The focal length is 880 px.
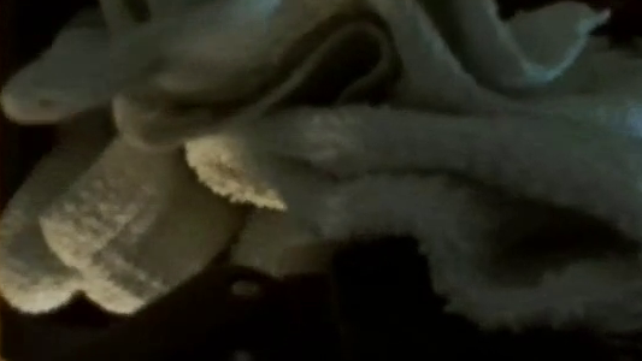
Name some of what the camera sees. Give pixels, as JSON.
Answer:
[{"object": "pale grey-white cloth", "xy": [325, 0]}]

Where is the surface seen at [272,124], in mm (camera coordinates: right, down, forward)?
(-7, -8, 126)

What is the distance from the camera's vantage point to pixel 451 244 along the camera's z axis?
0.392 feet

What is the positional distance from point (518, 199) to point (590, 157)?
1.1 centimetres

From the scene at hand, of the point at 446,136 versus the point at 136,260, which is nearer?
the point at 446,136

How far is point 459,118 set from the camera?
12.0 cm

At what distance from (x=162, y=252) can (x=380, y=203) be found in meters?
0.042

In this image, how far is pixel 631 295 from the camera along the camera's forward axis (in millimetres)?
114

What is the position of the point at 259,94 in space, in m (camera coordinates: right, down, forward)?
(-0.009, -0.013, 0.130)

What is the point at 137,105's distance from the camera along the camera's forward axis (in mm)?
132

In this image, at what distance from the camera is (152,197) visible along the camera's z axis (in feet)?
0.464

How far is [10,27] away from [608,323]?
0.107m

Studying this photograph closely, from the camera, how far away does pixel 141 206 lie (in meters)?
0.142

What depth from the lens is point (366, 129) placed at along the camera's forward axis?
121 millimetres

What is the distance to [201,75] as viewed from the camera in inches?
5.08

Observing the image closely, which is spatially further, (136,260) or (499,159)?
(136,260)

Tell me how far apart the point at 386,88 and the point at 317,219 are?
0.070ft
